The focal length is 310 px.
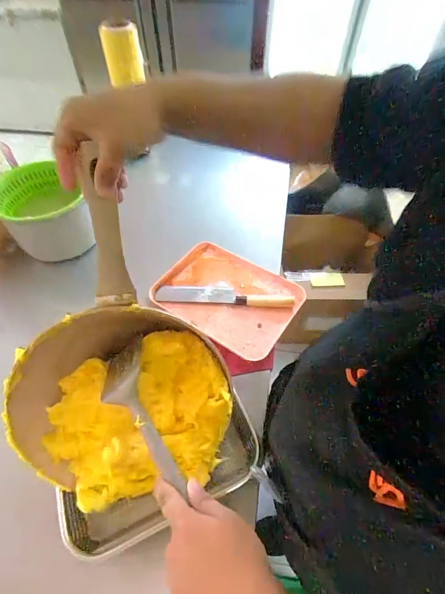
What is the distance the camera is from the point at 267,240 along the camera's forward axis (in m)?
0.837

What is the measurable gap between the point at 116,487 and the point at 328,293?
102.8 centimetres

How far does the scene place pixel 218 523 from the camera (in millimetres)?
289

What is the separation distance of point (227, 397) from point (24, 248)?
2.066 ft

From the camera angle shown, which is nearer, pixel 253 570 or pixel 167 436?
pixel 253 570

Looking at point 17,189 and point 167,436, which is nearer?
point 167,436

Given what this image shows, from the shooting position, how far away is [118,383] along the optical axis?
0.409 metres

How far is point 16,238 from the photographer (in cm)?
73.4

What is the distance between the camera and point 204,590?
0.254 m

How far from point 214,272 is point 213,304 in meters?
0.091

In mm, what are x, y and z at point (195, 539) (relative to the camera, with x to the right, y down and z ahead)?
(-24, 217, 281)

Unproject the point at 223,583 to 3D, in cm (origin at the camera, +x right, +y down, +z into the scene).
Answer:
(0.1, 23.2, 25.5)

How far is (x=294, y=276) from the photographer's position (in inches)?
49.69

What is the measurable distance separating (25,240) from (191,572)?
2.430 feet

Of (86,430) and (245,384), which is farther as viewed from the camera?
(245,384)

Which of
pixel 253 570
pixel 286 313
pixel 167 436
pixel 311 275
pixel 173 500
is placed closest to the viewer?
pixel 253 570

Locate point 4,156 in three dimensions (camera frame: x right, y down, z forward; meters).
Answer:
(-0.535, -0.344, 0.771)

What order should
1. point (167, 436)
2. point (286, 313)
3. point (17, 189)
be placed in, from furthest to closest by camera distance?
point (17, 189), point (286, 313), point (167, 436)

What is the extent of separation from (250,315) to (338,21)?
0.488 meters

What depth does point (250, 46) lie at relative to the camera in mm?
289

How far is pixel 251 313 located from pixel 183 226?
27.5cm

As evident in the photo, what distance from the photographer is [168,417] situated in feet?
1.498

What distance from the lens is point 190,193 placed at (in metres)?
0.677
